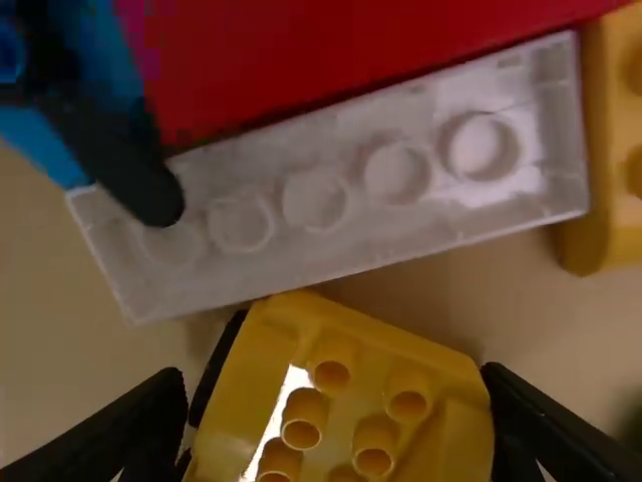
Operator: In gripper coordinates, how is the yellow block at (331, 346) offset from the fingertips?
A: left by 0.000 m; down by 0.020 m; back by 0.009 m
B: left by 0.000 m; up by 0.020 m; back by 0.009 m
Robot: B
Operator: Find the left/right offset of the red block at (351, 51) relative to the tips of the gripper.
Robot: right by 0.002 m
Operator: If I want the fingers aimed exactly at the long white block at (361, 176), how do I shift them without going forward?
A: right by 0.005 m; down by 0.052 m
B: right by 0.005 m; up by 0.052 m
Robot: B
Operator: the depth at the red block at (351, 51)?
A: 0.087 m
B: 0.050 m
Robot: B
